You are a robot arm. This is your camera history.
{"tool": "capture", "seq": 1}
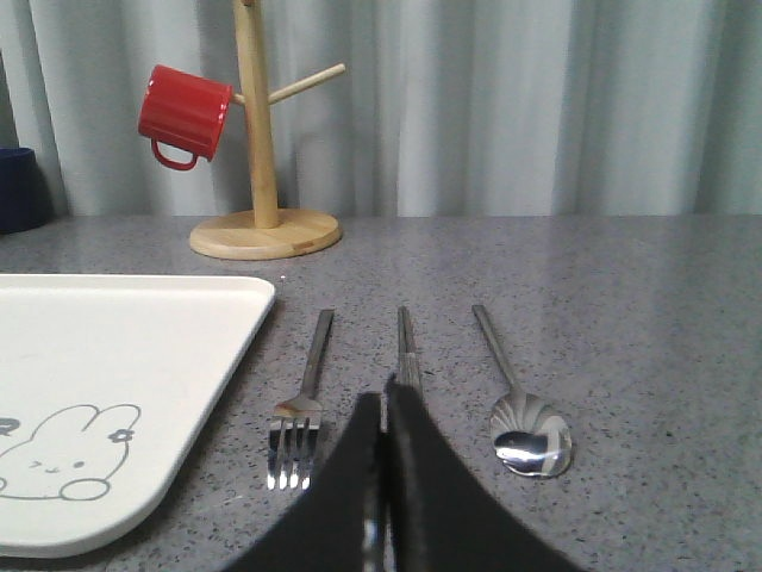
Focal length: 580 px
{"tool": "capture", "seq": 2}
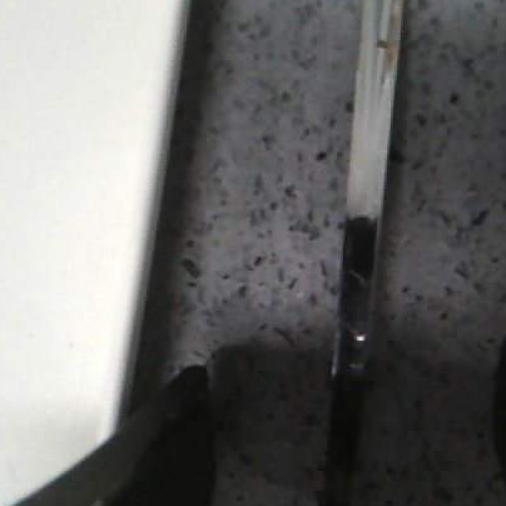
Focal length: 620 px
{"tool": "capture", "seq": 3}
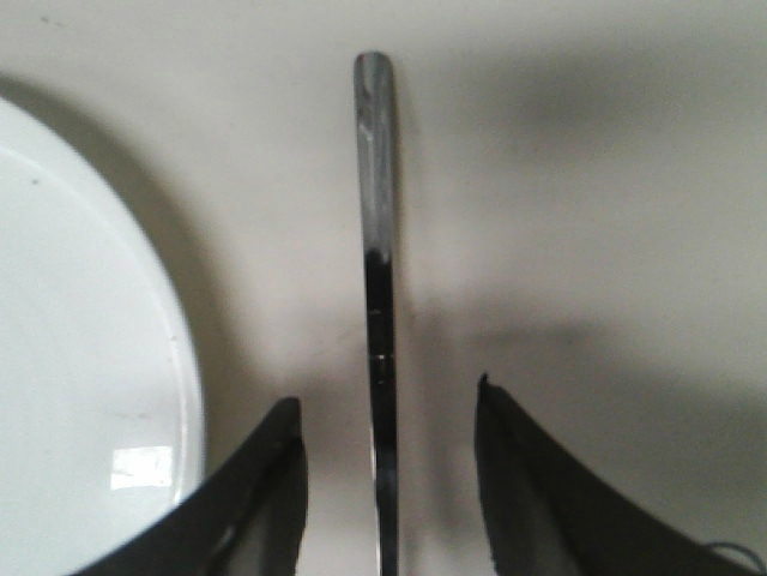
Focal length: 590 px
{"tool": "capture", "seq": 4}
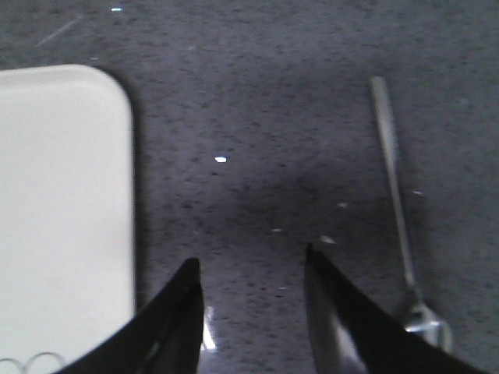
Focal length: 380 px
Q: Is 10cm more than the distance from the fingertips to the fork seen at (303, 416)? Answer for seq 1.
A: no
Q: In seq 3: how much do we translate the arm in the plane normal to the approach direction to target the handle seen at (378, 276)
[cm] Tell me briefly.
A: Roughly 0.4cm to the left and 1.9cm up.
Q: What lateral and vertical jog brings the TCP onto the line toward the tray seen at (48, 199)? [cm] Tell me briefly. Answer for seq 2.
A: Translate 6.5cm to the left and 3.2cm up.
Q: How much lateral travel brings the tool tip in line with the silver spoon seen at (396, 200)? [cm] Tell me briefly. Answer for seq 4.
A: Probably 8.5cm to the right.
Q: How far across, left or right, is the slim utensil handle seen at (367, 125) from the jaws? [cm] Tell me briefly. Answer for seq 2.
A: Should be 0.2cm to the right.
